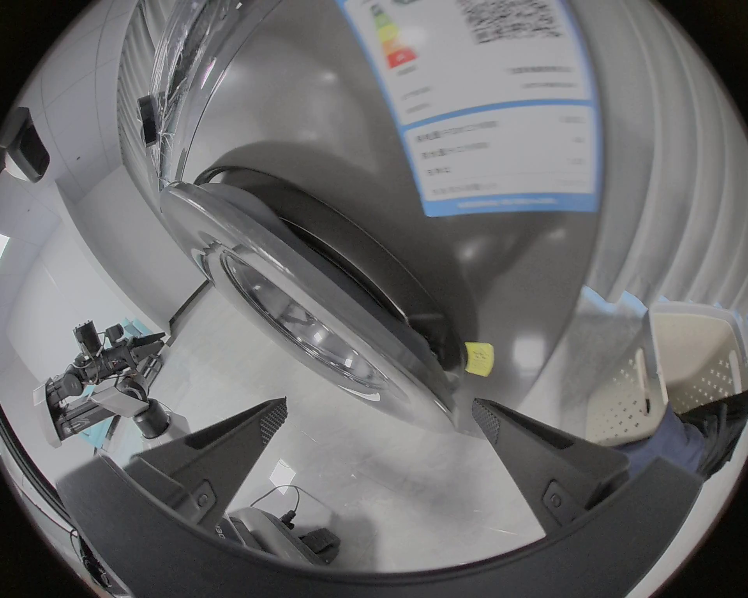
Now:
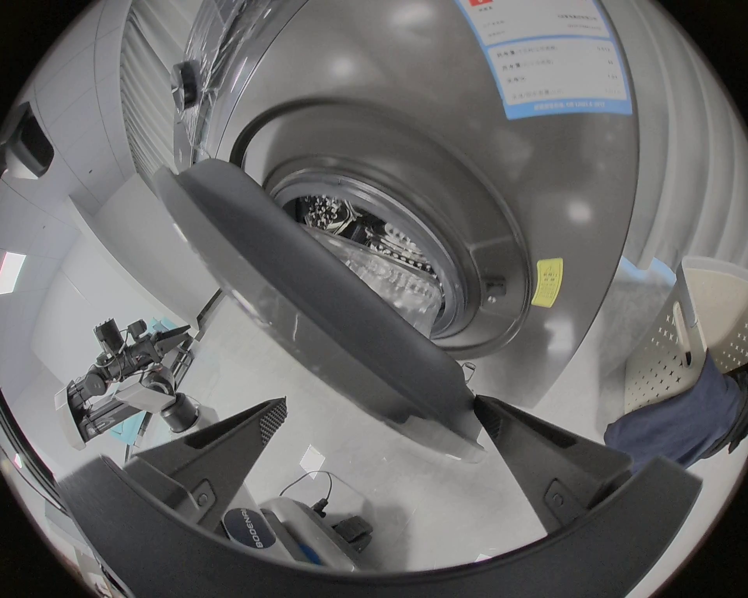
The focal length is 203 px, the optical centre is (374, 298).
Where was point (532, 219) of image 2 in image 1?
[458, 309]
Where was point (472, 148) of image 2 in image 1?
[393, 243]
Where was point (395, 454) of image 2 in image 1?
[360, 473]
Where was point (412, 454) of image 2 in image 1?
[376, 474]
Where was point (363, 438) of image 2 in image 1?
[330, 455]
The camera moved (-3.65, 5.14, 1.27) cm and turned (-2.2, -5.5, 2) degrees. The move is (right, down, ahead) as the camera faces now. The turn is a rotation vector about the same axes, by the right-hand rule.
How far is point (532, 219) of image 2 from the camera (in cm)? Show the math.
Same point in image 1: (458, 309)
Lens distortion: too large to triangulate
Estimated depth ≈ 10.6 cm
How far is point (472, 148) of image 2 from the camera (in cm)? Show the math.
Same point in image 1: (393, 243)
Lens distortion: too large to triangulate
Estimated depth ≈ 9.2 cm
